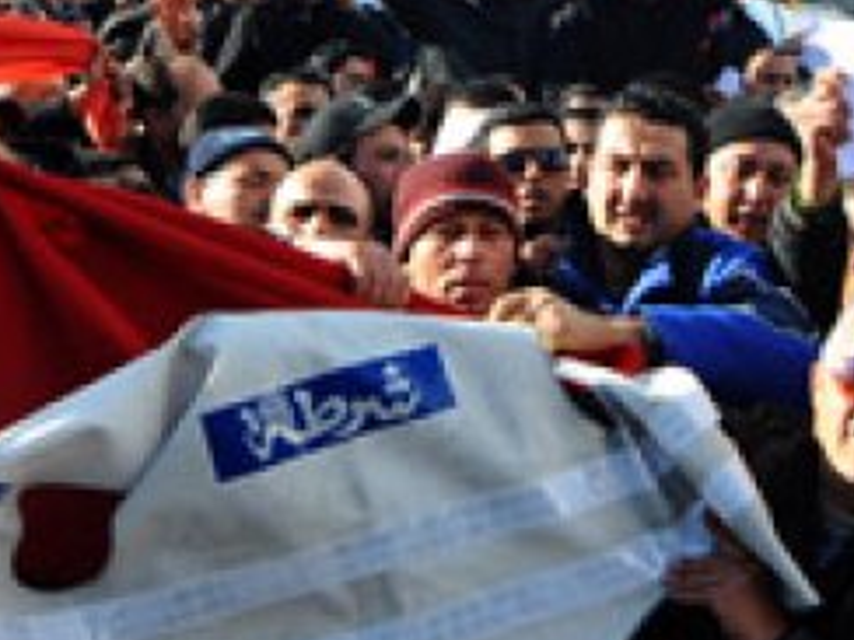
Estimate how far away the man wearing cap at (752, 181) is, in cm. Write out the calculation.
Opposite edges: (760, 96), (756, 245)
True size ≈ 36.1 cm
Apparent size = √((760 - 756)² + (245 - 96)²) = 149 px
Focal length ≈ 1890 px
Depth = focal length · true size / apparent size = 1890 · 36.1 / 149 = 457.9 cm
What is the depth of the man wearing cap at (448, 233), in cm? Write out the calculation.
Opposite edges: (461, 151), (461, 312)
True size ≈ 30.7 cm
Apparent size = 312 - 151 = 161 px
Depth = focal length · true size / apparent size = 1890 · 30.7 / 161 = 360.4 cm
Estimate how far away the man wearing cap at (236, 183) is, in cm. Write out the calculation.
Opposite edges: (184, 168), (290, 168)
True size ≈ 26.2 cm
Apparent size = 290 - 184 = 106 px
Depth = focal length · true size / apparent size = 1890 · 26.2 / 106 = 467.2 cm
